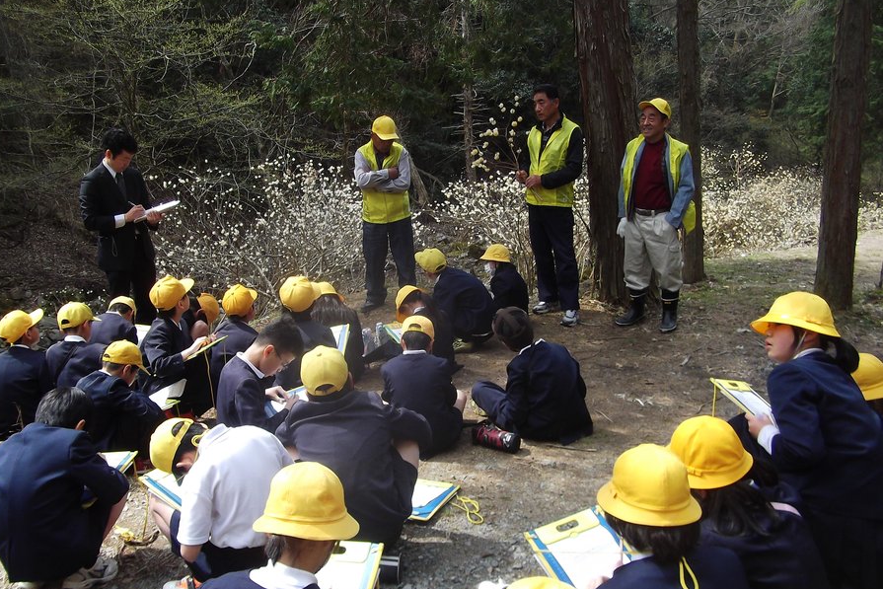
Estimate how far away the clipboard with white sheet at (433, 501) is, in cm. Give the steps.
Edges: (412, 493), (457, 493)
Actual span ≈ 23.1 cm
Apparent span = 457 − 412 = 45 px
Focal length ≈ 720 px
Distance from the camera = focal length × actual span ÷ apparent span = 720 × 23.1 ÷ 45 = 369.6 cm
